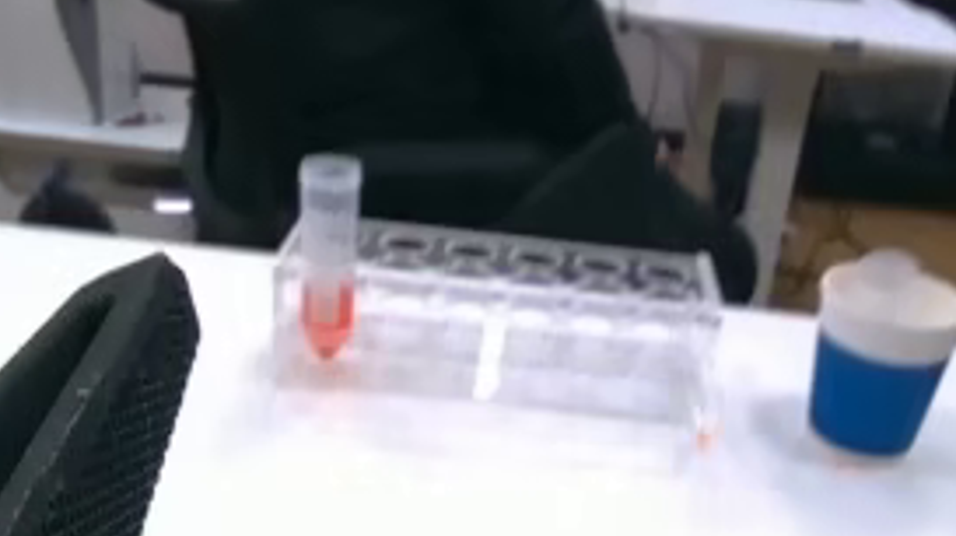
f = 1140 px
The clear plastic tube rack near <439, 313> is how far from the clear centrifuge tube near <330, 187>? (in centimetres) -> about 9.2 cm
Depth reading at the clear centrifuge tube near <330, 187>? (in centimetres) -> about 57.9 cm
